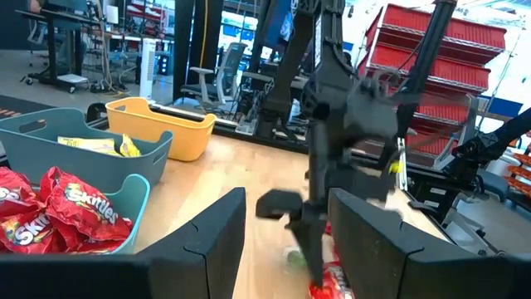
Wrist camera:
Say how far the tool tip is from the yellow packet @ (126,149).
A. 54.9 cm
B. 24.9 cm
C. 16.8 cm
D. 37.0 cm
D
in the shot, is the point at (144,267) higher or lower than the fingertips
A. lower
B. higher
A
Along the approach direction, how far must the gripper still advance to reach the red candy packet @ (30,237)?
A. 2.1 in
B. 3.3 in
B
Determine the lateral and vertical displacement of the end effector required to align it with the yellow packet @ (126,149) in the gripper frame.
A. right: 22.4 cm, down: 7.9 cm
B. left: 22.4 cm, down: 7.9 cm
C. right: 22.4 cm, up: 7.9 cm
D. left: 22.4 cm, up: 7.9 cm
B
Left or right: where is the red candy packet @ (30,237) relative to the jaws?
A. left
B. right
A
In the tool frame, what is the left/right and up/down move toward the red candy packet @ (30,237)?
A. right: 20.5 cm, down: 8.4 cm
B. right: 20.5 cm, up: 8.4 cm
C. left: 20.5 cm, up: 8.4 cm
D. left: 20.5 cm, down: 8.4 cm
D
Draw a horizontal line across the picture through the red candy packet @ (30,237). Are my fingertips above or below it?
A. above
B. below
A
